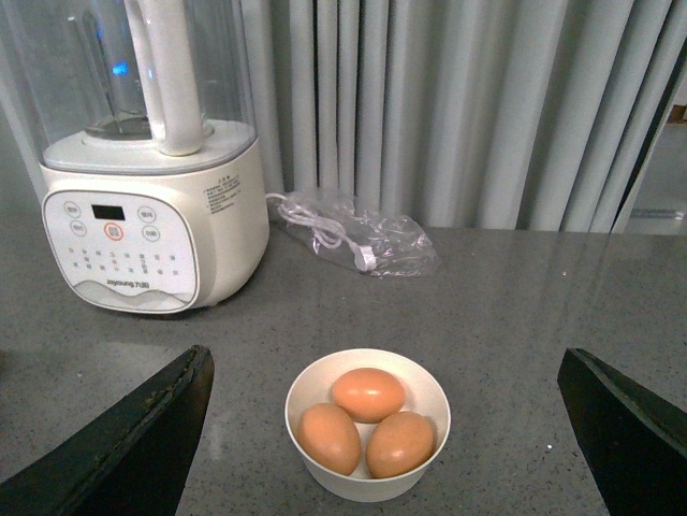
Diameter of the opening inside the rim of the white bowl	110 mm
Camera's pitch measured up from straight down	60 degrees
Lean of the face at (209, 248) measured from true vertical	0 degrees
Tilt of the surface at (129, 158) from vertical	82 degrees
